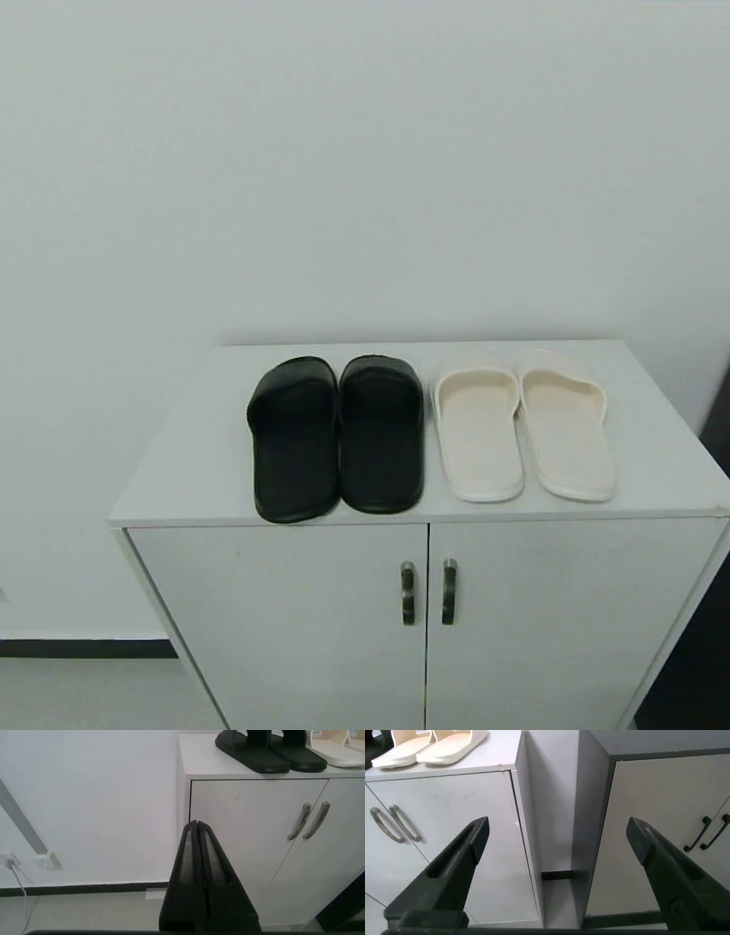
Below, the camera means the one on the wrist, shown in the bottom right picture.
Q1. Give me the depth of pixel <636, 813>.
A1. roughly 18.2in

